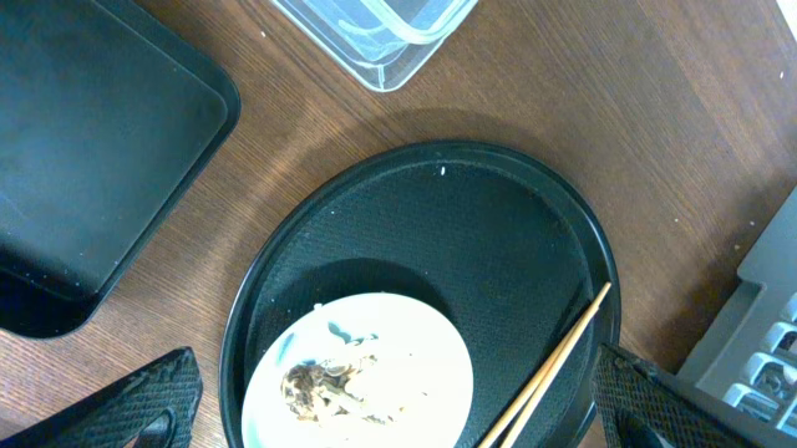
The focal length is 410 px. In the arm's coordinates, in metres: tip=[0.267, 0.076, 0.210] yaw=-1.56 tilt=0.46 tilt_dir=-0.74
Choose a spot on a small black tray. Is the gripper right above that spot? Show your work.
Small black tray: at (120, 105)
Going straight down, the gripper lands at: (305, 234)
Gap right in the image ≈ -0.115 m
Gap up in the image ≈ 0.087 m
Image right, in the arm's axes = (cos(yaw), sin(yaw)) = (cos(-1.56), sin(-1.56)) = (0.011, -1.000)
Image up, in the arm's axes = (-sin(yaw), cos(yaw)) = (1.000, 0.011)
Move = gap right · image right + gap up · image up = -0.115 · (0.011, -1.000) + 0.087 · (1.000, 0.011) = (0.086, 0.116) m
Target = tip + move = (0.267, 0.076) + (0.086, 0.116) = (0.353, 0.192) m
Length of the move = √(0.086² + 0.116²) = 0.144 m
Lined up (within 0.02 m)? 0.144 ≥ 0.02, so no
